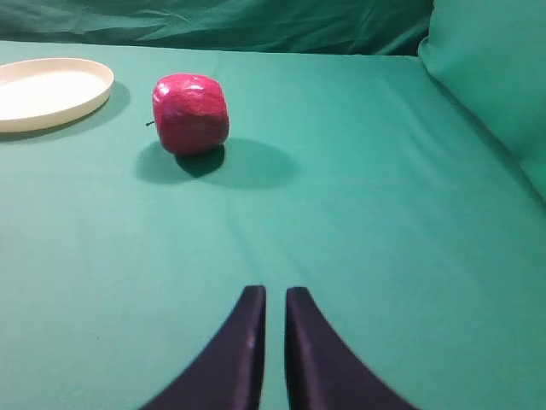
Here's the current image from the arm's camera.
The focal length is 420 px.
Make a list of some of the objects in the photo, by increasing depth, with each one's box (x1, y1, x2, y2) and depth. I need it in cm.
red apple: [153, 73, 229, 156], 38.2 cm
beige plate: [0, 58, 114, 132], 57.0 cm

